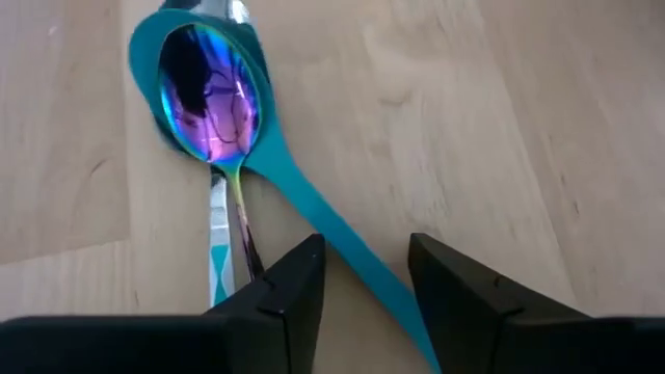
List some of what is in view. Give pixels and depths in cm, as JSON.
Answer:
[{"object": "iridescent spoon", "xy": [209, 99], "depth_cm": 10.0}, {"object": "teal spoon", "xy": [313, 197], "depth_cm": 10.1}]

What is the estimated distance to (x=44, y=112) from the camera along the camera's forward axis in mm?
111

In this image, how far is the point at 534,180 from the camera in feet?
0.353

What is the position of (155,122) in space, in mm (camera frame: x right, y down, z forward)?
(-58, -21, 108)

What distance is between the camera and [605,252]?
0.339 feet

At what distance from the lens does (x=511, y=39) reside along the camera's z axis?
117 mm

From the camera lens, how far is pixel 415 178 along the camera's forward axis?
0.353 ft

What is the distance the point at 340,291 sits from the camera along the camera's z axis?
99 mm

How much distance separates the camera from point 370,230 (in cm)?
10.4

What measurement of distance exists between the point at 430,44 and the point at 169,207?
10.2 cm

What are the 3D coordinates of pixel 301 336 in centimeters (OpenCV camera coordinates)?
(-0.7, 3.1, 7.0)

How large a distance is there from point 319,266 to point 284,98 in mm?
58

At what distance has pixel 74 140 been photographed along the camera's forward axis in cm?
10.9

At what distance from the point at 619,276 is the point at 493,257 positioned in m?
0.039

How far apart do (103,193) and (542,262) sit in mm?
137
